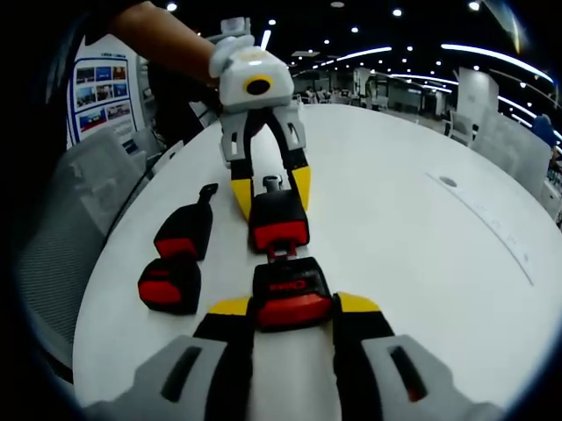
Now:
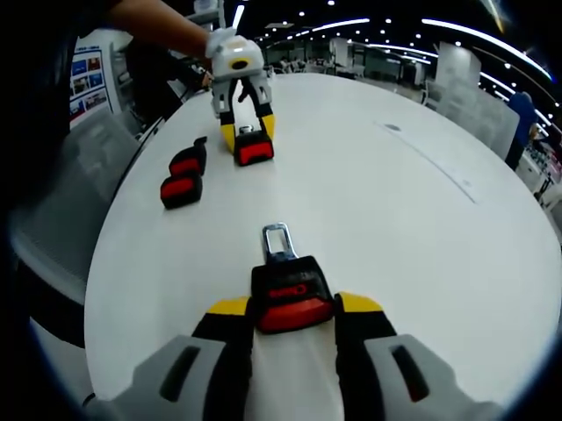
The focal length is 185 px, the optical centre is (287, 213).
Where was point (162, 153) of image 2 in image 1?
[165, 195]
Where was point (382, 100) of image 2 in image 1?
[419, 139]
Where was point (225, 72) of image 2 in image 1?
[237, 98]
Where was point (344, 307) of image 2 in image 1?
on the gripper
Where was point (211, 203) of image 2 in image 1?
hidden
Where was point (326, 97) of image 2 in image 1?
[362, 135]
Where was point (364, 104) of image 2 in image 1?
[405, 146]
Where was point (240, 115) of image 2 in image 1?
[263, 154]
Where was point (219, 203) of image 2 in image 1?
hidden
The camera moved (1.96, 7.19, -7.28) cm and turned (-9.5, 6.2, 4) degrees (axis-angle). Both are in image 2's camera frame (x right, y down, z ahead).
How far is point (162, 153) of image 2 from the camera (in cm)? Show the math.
Match in image 1: (165, 195)
Lens distortion: too large to triangulate
Estimated depth ≈ 31.7 cm
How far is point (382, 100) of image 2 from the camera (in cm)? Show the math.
Match in image 1: (419, 139)
Lens distortion: too large to triangulate
Estimated depth ≈ 55.8 cm
